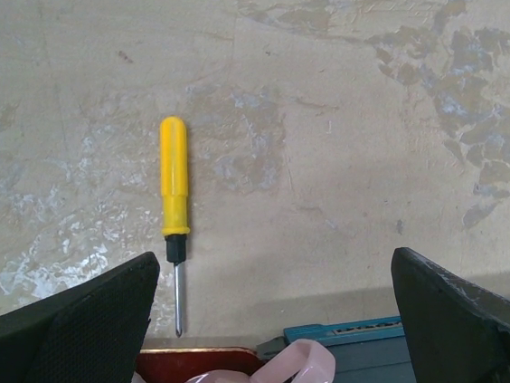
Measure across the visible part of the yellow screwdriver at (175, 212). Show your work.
Actual span ≈ 14.8 cm
Edges: (173, 117), (178, 336)
Span in the image = √((178 − 173)² + (336 − 117)²) = 219 px
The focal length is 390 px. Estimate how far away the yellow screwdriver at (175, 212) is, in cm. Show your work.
Distance = focal length × actual span ÷ span in the image = 390 × 14.8 ÷ 219 = 26.4 cm
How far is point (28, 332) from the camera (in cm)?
7.6
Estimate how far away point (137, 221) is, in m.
0.268
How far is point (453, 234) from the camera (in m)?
0.300
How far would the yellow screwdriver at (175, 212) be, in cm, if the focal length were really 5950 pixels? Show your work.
Distance = focal length × actual span ÷ span in the image = 5950 × 14.8 ÷ 219 = 402.1 cm
